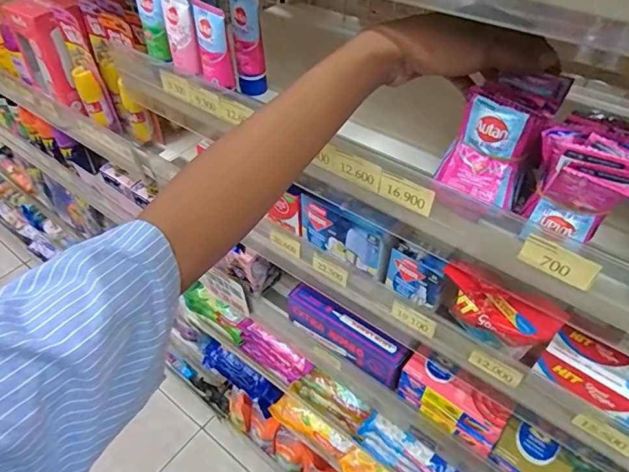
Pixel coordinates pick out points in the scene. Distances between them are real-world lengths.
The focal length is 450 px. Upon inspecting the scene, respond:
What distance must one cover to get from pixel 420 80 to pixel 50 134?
0.851 metres

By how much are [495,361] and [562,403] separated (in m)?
0.069

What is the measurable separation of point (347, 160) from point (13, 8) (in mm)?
750

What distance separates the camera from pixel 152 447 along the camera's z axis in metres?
1.536

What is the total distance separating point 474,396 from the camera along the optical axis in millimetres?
572

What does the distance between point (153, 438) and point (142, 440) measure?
38 mm

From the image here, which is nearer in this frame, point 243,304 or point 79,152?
point 243,304

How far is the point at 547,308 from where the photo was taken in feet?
1.248

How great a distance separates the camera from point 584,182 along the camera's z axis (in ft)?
1.002

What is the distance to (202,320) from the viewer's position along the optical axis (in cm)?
103.2

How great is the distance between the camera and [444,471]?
737 millimetres

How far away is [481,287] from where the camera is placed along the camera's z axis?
1.365 feet

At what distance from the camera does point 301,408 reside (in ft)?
3.375

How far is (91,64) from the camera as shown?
76.5cm

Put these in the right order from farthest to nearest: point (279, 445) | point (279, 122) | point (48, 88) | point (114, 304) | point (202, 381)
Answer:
point (202, 381) → point (279, 445) → point (48, 88) → point (279, 122) → point (114, 304)

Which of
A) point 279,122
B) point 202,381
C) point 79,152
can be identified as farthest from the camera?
point 202,381

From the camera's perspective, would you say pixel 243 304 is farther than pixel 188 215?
Yes

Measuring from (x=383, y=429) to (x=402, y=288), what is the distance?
1.323ft

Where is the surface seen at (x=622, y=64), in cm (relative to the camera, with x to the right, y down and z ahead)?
(39.3, -21.8, 57.2)

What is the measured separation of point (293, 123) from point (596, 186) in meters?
0.219

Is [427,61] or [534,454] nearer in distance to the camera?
[427,61]

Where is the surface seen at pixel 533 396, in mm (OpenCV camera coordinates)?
(222, 162, 454)

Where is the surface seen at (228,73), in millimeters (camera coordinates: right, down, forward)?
(-96, -181, 499)
